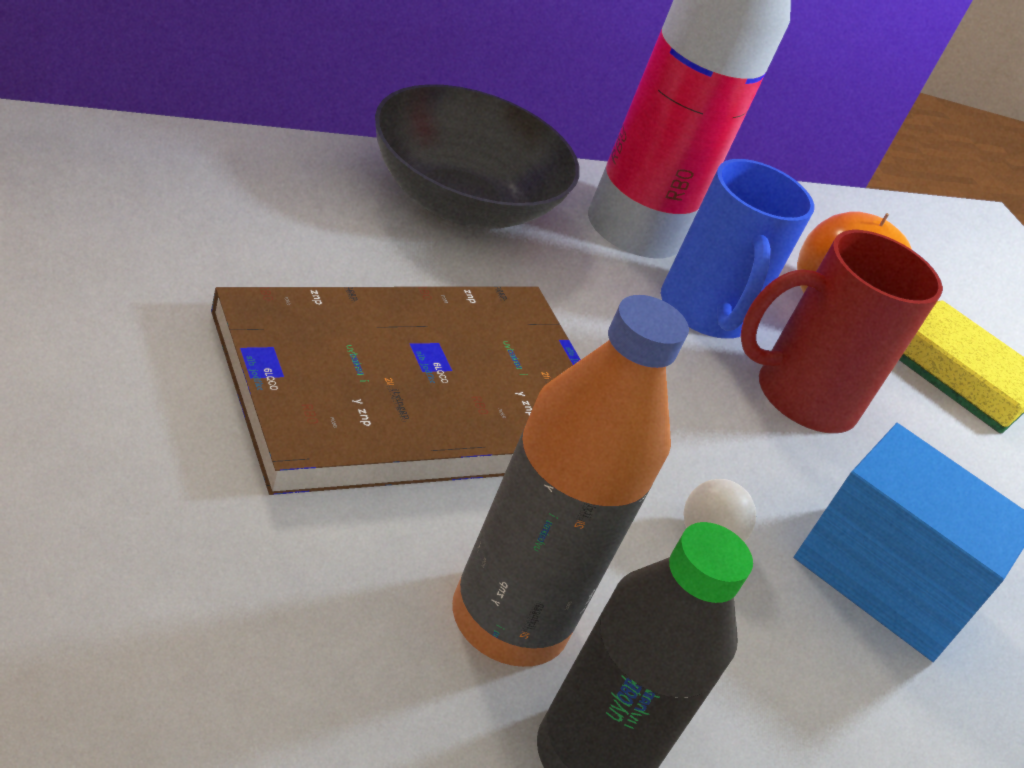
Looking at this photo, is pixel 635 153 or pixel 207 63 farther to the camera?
pixel 207 63

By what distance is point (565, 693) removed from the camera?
54.8 centimetres

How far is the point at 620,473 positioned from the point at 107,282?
35.4cm

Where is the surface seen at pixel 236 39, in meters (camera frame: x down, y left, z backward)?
(-0.284, 0.227, -1.034)

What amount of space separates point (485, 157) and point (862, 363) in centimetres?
32.0

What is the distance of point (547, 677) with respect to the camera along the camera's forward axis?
0.60 metres

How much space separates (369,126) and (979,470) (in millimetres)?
602

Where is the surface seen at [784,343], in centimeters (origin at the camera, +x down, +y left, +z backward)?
(-2.6, -17.6, -81.3)

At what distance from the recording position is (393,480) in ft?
2.19

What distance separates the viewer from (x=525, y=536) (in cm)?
55.3

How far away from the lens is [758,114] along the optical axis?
49.23 inches

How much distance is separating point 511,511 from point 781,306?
1.407 ft

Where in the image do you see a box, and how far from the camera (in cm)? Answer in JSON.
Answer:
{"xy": [915, 541], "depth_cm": 66.7}

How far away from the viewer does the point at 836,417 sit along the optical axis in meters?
0.81

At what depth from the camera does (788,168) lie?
1313 millimetres

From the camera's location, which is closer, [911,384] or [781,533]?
[781,533]

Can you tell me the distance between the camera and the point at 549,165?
35.86 inches

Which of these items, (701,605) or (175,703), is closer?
(701,605)

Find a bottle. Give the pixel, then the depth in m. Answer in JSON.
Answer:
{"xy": [650, 657], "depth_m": 0.497}
